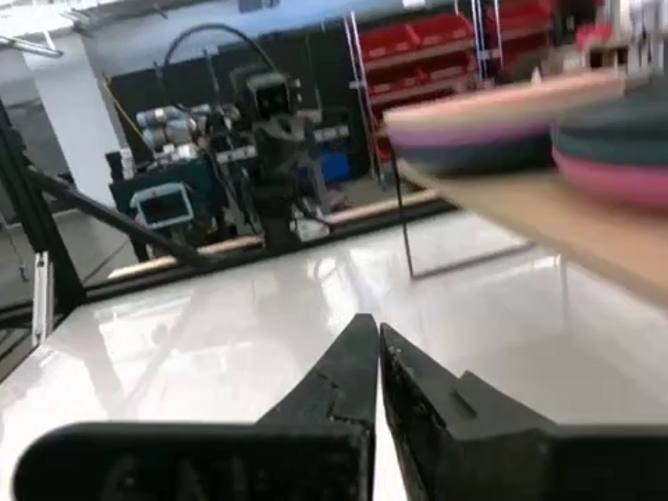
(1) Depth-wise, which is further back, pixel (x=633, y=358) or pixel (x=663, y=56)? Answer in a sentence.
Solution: Pixel (x=663, y=56) is more distant.
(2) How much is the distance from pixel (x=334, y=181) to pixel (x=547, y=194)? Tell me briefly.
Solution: Around 3.55 meters, point to point.
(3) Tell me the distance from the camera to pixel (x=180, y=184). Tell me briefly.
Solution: Around 2.58 meters.
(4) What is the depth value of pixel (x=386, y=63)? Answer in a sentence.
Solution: I'd estimate 3.52 meters.
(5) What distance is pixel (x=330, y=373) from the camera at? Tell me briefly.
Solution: Estimated at 0.07 meters.
